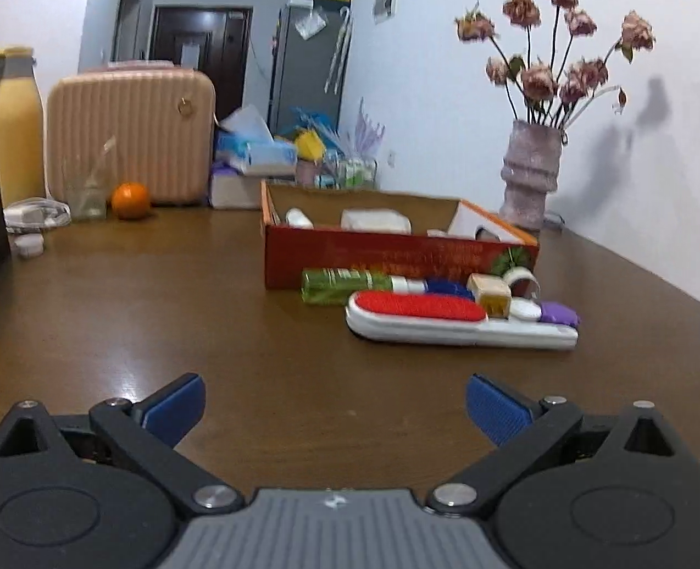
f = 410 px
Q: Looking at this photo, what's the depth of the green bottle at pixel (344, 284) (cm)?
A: 40.1
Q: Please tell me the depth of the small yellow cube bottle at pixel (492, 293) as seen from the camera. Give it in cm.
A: 41.5
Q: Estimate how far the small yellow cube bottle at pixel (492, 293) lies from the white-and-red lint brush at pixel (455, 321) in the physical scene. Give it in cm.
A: 8.7
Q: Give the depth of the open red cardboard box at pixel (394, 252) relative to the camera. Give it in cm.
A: 42.8
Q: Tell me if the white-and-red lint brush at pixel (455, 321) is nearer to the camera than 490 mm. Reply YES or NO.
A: YES
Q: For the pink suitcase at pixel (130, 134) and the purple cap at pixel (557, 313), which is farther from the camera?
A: pink suitcase
